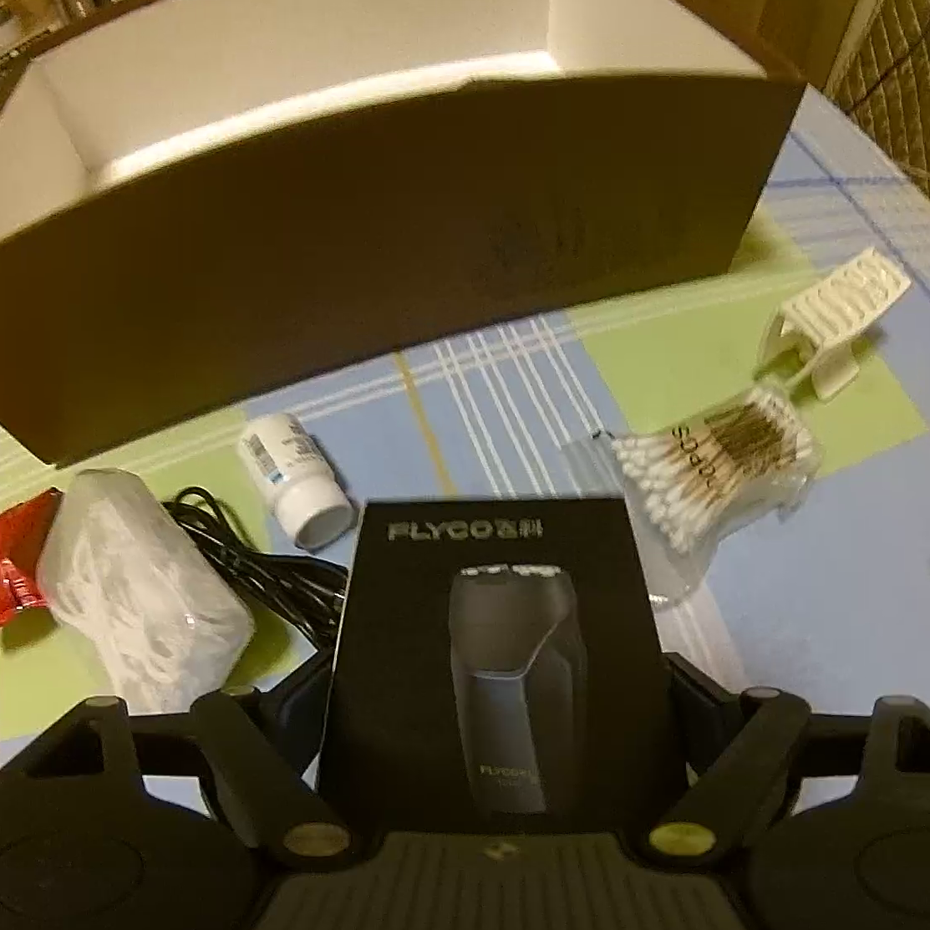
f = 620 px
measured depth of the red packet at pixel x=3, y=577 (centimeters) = 18.6
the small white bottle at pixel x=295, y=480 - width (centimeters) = 2.6
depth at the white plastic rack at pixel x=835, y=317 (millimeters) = 220
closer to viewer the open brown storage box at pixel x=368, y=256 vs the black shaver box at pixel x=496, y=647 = black shaver box
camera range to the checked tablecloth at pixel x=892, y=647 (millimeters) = 210
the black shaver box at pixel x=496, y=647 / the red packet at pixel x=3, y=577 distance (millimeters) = 199
